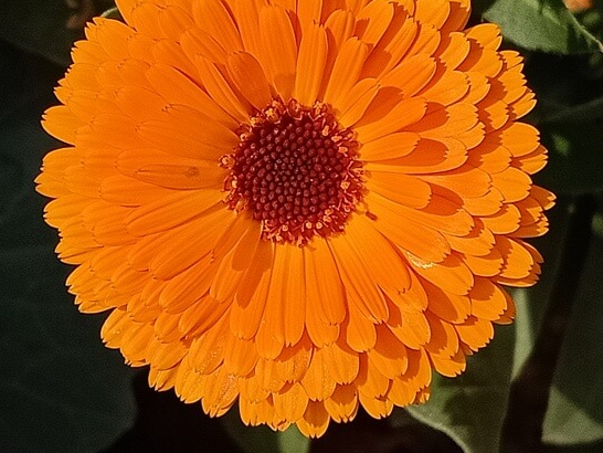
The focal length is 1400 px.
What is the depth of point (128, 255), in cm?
17.4
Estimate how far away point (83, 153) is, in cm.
17.2
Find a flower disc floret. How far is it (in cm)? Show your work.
Location: (295, 172)
Edges: (270, 105), (319, 235)
Size in pixels = √((319 − 270)² + (235 − 105)²) = 139 px
True size ≈ 1.9 cm
Depth = focal length × true size / size in pixels = 1400 × 1.9 / 139 = 19.1 cm
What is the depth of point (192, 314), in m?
0.175
